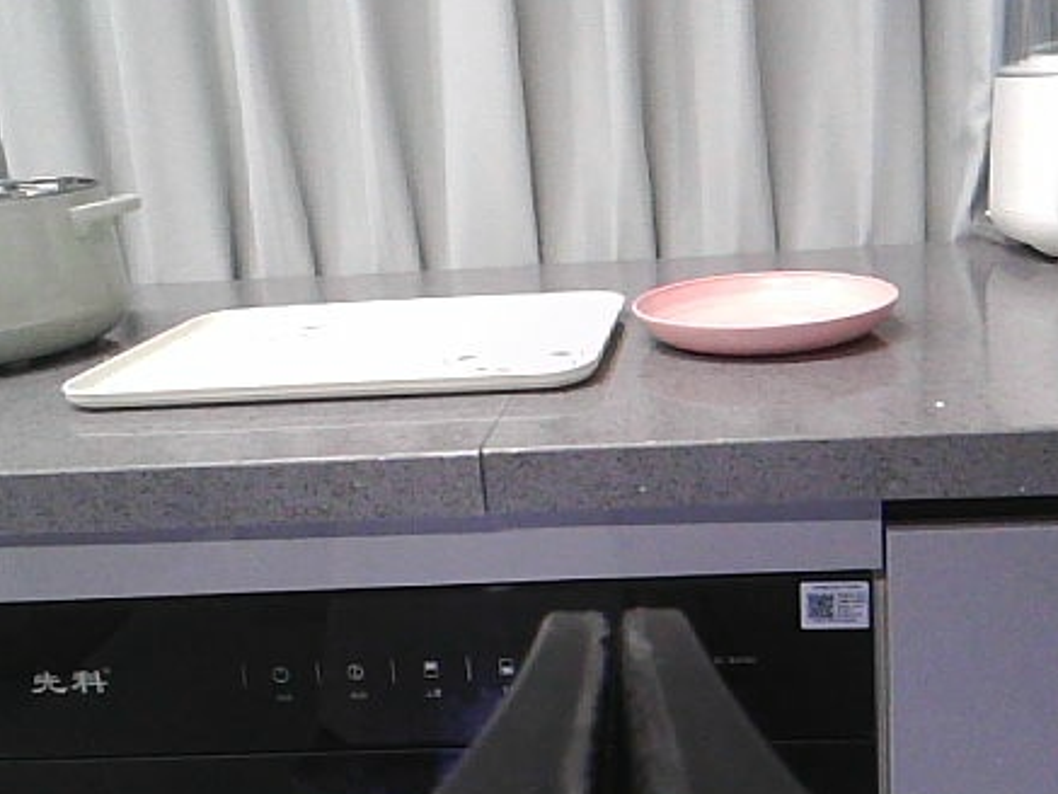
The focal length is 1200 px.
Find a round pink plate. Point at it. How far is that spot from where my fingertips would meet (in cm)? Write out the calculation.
Where the fingertips would meet: pixel (615, 700), depth ≈ 12.0 cm
Round pink plate: pixel (819, 298), depth ≈ 96.3 cm
Forward = object depth − fingertip depth = 96.3 − 12.0 = 84.3 cm
Right of the fingertips ≈ 16.5 cm
Down from the fingertips ≈ -11.3 cm
Total distance = √(forward² + right² + down²) = √(84.3² + 16.5² + (-11.3)²) = 86.6 cm
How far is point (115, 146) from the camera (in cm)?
134.1
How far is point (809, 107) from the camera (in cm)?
126.1
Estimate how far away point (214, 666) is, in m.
0.757
